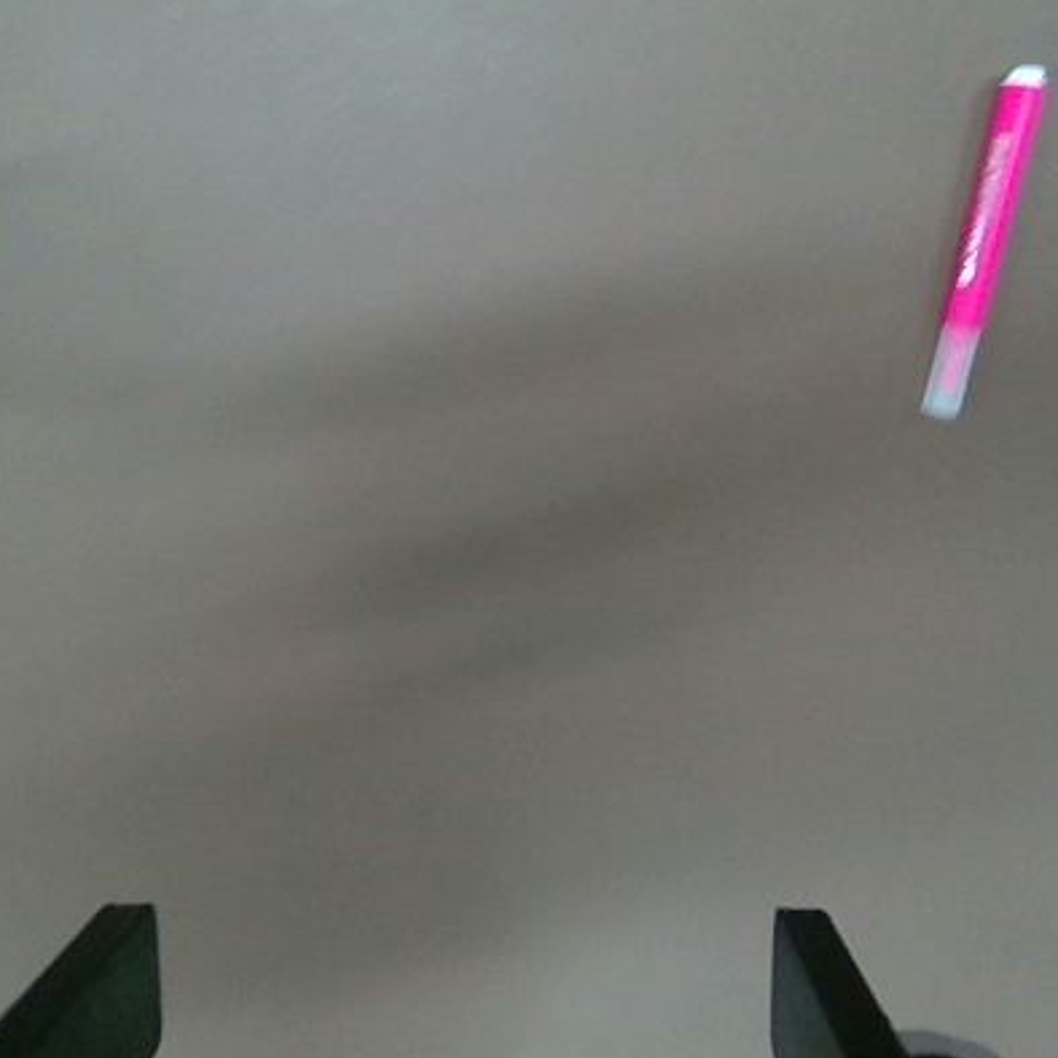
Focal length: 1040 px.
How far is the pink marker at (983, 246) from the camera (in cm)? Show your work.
Actual size ≈ 13.5 cm
Edge pixels: (941, 416), (1028, 65)
Apparent size = √((1028 - 941)² + (416 - 65)²) = 362 px
Depth = focal length · actual size / apparent size = 1040 · 13.5 / 362 = 38.8 cm
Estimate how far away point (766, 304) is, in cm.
40.9
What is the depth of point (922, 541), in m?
0.455
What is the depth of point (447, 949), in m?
0.515
